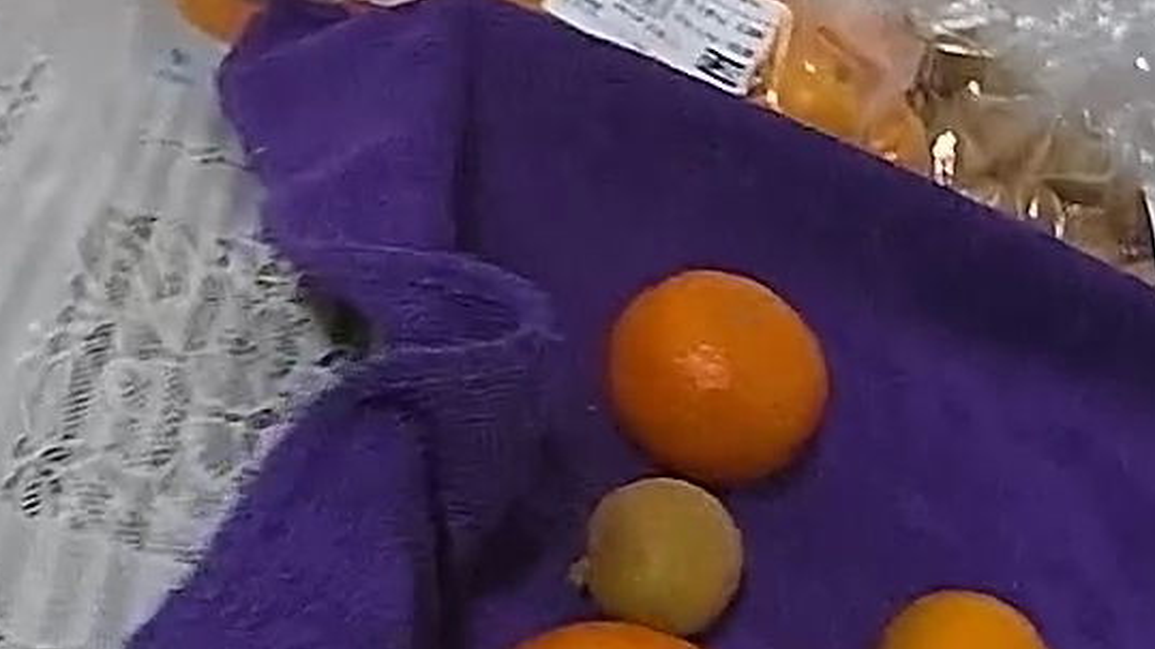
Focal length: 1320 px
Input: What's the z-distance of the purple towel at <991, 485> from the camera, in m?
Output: Around 0.292m.
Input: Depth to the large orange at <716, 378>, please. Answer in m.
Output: Around 0.227m.
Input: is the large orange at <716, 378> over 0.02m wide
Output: Yes.
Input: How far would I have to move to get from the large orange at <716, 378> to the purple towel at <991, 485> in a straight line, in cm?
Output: Around 9.6cm.
